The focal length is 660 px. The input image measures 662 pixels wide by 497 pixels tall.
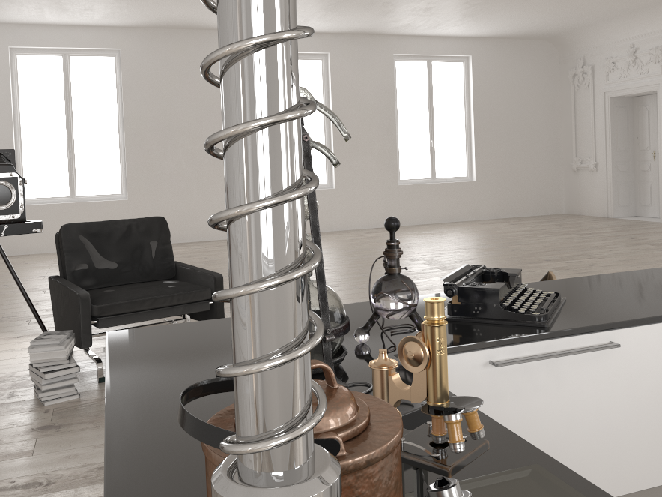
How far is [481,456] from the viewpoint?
3.37 ft

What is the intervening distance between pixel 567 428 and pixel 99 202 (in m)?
10.8

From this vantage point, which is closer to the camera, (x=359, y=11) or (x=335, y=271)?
(x=335, y=271)

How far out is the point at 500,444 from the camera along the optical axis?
1066 mm

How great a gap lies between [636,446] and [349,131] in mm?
11320

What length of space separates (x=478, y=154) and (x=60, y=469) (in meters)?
11.8

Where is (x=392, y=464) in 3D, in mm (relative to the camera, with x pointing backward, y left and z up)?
(-547, -50, -171)

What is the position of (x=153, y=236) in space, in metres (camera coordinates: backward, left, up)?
(-5.19, 1.38, 0.10)

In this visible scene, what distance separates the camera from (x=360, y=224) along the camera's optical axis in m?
13.1

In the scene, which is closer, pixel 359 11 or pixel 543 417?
pixel 543 417

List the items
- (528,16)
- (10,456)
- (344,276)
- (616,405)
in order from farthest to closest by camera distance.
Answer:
1. (528,16)
2. (344,276)
3. (10,456)
4. (616,405)

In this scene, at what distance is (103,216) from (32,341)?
26.1 feet

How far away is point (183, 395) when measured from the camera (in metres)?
0.58

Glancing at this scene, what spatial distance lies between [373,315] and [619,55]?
1278cm

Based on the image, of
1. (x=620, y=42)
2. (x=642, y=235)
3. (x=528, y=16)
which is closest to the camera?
(x=642, y=235)

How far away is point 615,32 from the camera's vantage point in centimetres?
1241

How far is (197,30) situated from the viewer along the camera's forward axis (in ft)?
38.2

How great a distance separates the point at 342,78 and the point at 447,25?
7.29ft

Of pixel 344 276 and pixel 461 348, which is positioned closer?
pixel 461 348

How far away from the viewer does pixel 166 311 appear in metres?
4.48

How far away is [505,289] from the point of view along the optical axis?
6.12 ft

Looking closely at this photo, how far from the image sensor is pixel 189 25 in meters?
11.3

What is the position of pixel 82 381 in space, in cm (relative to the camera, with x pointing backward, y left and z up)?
(-438, 159, -84)
